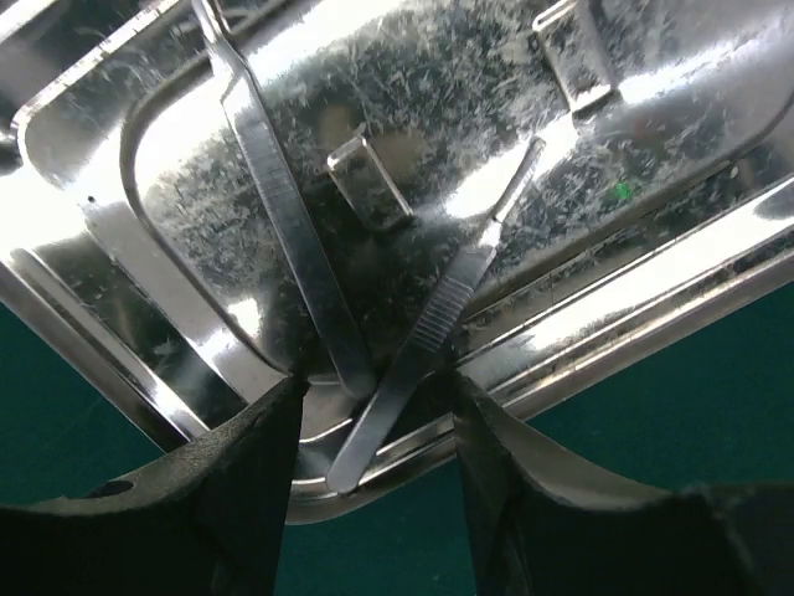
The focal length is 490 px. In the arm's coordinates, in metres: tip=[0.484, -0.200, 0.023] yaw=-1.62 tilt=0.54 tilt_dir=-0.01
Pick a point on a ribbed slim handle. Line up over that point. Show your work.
Ribbed slim handle: pixel (433, 325)
Spot straight below the gripper: (378, 381)
Error right in the image ≈ 0.016 m
Error up in the image ≈ 0.018 m
Image right, in the arm's axes = (cos(yaw), sin(yaw)) = (cos(-1.62), sin(-1.62)) = (-0.049, -0.999)
Image up, in the arm's axes = (-sin(yaw), cos(yaw)) = (0.999, -0.049)
Move = error right × image right + error up × image up = 0.016 × (-0.049, -0.999) + 0.018 × (0.999, -0.049) = (0.017, -0.017) m
Goal = tip + move = (0.484, -0.200) + (0.017, -0.017) = (0.501, -0.217) m
Length of the move = √(0.017² + (-0.017)²) = 0.024 m
Lined up already (within 0.02 m)? 0.024 ≥ 0.02, so no
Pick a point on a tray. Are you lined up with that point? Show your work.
Tray: pixel (645, 126)
Spot straight below the gripper: (378, 381)
Error right in the image ≈ 0.071 m
Error up in the image ≈ 0.075 m
Image right, in the arm's axes = (cos(yaw), sin(yaw)) = (cos(-1.62), sin(-1.62)) = (-0.049, -0.999)
Image up, in the arm's axes = (-sin(yaw), cos(yaw)) = (0.999, -0.049)
Move = error right × image right + error up × image up = 0.071 × (-0.049, -0.999) + 0.075 × (0.999, -0.049) = (0.071, -0.075) m
Goal = tip + move = (0.484, -0.200) + (0.071, -0.075) = (0.555, -0.275) m
Length of the move = √(0.071² + (-0.075)²) = 0.103 m
Lined up (within 0.02 m)? 0.103 ≥ 0.02, so no
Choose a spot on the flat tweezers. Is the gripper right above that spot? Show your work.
Flat tweezers: pixel (283, 206)
Spot straight below the gripper: (378, 381)
Error right in the image ≈ -0.026 m
Error up in the image ≈ 0.053 m
Image right, in the arm's axes = (cos(yaw), sin(yaw)) = (cos(-1.62), sin(-1.62)) = (-0.049, -0.999)
Image up, in the arm's axes = (-sin(yaw), cos(yaw)) = (0.999, -0.049)
Move = error right × image right + error up × image up = -0.026 × (-0.049, -0.999) + 0.053 × (0.999, -0.049) = (0.054, 0.023) m
Goal = tip + move = (0.484, -0.200) + (0.054, 0.023) = (0.538, -0.177) m
Length of the move = √(0.054² + 0.023²) = 0.059 m
Lined up (within 0.02 m)? 0.059 ≥ 0.02, so no
